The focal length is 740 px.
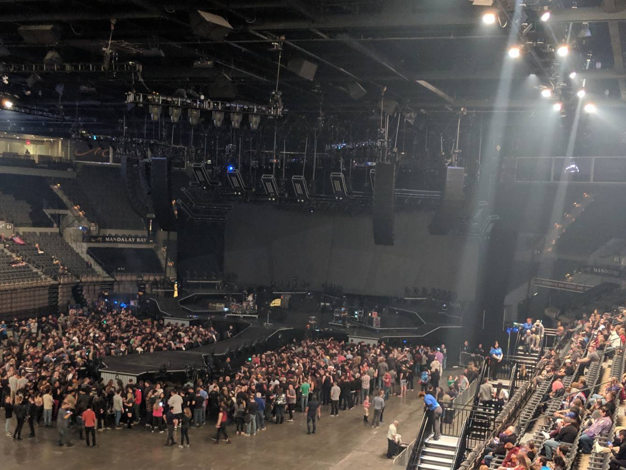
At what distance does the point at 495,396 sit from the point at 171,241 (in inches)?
1053

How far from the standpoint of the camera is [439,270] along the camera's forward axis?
112 feet

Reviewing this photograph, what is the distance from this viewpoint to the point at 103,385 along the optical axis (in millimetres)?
18810

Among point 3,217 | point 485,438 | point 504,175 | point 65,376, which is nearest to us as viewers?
point 485,438

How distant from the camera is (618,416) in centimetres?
1315

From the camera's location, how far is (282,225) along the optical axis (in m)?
37.2

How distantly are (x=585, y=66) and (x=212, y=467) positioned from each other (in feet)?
35.9

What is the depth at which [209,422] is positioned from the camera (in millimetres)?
18894

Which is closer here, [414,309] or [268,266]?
[414,309]

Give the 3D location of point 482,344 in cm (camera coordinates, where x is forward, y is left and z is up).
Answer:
(3008, -689, -444)

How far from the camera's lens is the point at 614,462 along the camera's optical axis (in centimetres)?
1038

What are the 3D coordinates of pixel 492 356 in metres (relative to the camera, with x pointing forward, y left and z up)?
(22.09, -5.37, -3.64)

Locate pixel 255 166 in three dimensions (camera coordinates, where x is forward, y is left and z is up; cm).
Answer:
(2825, 217, 253)

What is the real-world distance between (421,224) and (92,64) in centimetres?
2203

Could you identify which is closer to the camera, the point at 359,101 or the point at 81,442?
the point at 81,442

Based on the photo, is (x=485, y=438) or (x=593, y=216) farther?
(x=593, y=216)

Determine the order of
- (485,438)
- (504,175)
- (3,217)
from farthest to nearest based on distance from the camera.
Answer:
(3,217)
(504,175)
(485,438)

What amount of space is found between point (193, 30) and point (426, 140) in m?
14.1

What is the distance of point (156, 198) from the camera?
28874 millimetres

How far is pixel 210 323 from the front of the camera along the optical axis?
30.1 meters

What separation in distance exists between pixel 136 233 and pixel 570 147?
76.0 ft

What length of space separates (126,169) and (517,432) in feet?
67.3

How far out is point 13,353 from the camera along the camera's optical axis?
21.1 metres
